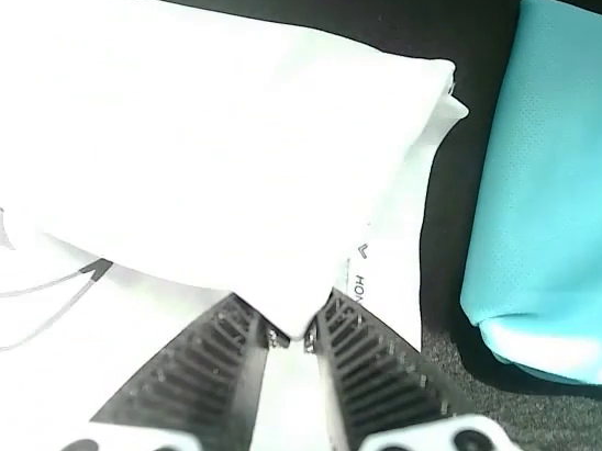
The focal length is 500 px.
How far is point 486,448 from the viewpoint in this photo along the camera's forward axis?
77mm

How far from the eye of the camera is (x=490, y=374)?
0.690ft

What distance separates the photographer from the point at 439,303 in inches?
8.17

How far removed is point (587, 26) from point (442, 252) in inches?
4.09

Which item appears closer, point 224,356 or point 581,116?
point 224,356

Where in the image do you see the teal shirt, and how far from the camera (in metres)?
(579, 193), 0.180 metres

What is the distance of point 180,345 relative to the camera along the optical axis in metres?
0.105

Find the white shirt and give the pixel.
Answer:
(185, 149)

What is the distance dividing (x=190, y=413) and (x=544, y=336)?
0.433 feet

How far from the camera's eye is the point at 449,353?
0.209 metres

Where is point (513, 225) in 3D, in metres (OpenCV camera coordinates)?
(0.077, 0.000, 0.180)

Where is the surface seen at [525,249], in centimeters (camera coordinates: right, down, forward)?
(8.0, 0.9, 17.8)

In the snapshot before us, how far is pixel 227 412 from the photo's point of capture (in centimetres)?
9.0

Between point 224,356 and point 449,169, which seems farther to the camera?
point 449,169

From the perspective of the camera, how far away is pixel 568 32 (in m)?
0.189

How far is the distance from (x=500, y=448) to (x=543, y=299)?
0.112 meters

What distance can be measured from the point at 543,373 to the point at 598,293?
3.5 cm

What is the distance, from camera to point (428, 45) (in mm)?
202
